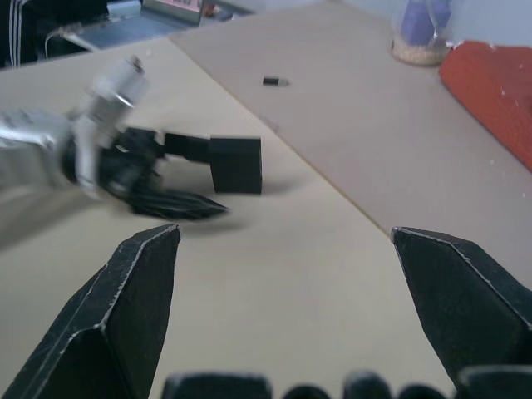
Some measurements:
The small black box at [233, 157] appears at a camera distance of 270 mm.
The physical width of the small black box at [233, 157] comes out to 42 mm.
